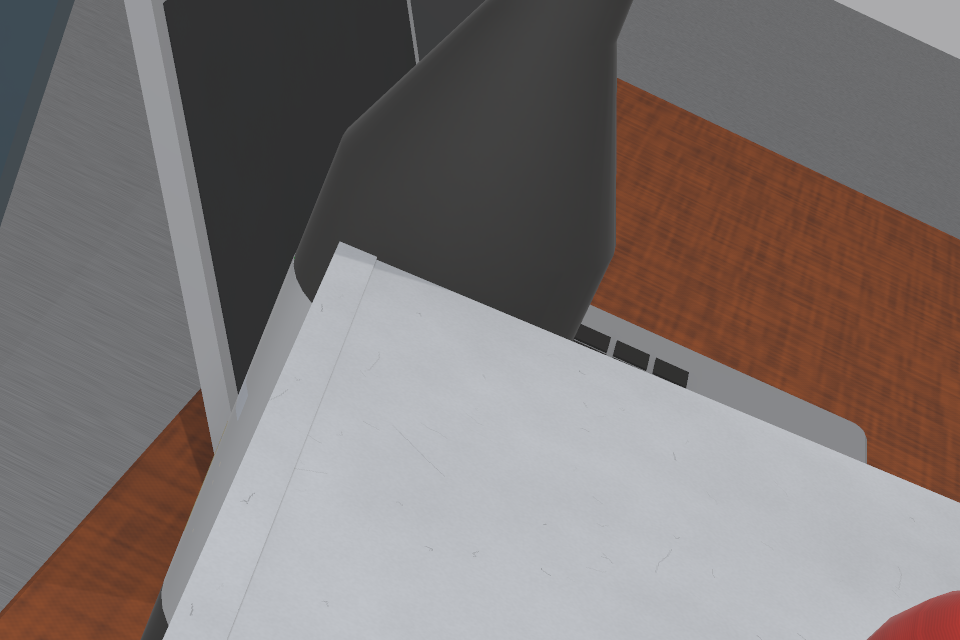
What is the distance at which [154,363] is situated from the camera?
225.7cm

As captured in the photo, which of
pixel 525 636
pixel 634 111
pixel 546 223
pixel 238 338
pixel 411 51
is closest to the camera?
pixel 525 636

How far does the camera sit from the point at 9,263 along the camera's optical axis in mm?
2322

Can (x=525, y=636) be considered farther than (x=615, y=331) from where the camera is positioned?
No

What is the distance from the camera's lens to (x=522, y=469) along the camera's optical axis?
0.44 metres

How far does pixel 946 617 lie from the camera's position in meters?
0.33

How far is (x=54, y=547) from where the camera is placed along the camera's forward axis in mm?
1903

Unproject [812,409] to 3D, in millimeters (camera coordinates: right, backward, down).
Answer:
(151, -941, 41)

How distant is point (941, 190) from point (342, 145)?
140.28 inches

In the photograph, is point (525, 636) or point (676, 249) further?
point (676, 249)

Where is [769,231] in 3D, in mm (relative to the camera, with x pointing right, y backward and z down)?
(162, -1160, -50)

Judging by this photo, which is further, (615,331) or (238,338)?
(615,331)

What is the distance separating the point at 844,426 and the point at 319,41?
32.6 centimetres

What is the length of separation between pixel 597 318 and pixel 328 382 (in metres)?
0.51

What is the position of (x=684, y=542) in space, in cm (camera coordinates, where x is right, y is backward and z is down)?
(4.3, -43.6, 4.7)

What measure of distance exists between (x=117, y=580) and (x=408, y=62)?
0.32 m

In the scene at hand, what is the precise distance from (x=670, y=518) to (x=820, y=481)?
0.195 ft

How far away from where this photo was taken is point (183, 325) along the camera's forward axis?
2355mm

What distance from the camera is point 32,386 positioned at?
2.12 m

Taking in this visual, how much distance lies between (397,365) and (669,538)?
71 mm

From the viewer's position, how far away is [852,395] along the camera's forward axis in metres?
1.00

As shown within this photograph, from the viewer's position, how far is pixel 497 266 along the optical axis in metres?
0.50

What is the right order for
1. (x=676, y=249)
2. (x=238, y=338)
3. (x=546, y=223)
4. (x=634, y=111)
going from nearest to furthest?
(x=546, y=223) → (x=238, y=338) → (x=676, y=249) → (x=634, y=111)
